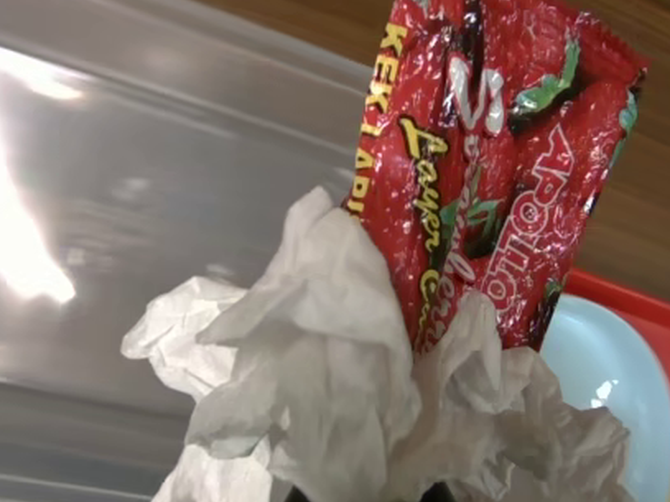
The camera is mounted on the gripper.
Let me know whether the surface at (65, 20) is farther from the camera than 200 mm. (Y/N)
Y.

Tell me the depth offset from the surface at (397, 150) to the surface at (74, 390). (in mm) No need to be exact. Answer in a sentence.
Depth-wise, the surface at (74, 390) exceeds the surface at (397, 150) by 186 mm.

Estimate depth: the surface at (91, 122). (in mm) No need to be exact. Answer in a sentence.
The surface at (91, 122) appears at a camera distance of 287 mm.

